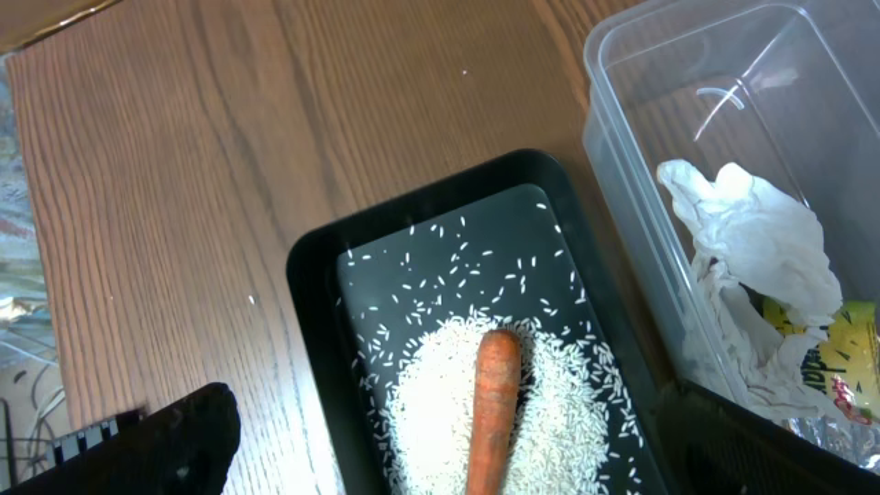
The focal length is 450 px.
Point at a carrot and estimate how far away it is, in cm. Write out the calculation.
Location: (499, 362)
Edges: (474, 411), (514, 414)
Apparent size = sqrt((514 - 474)^2 + (414 - 411)^2) = 40 px
Actual size ≈ 2.4 cm
Distance from the camera = focal length * actual size / apparent size = 450 * 2.4 / 40 = 27.0 cm
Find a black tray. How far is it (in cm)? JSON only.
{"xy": [344, 283], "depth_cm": 31.8}
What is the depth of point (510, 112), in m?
0.322
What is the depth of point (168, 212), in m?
0.356
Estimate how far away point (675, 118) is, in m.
0.301
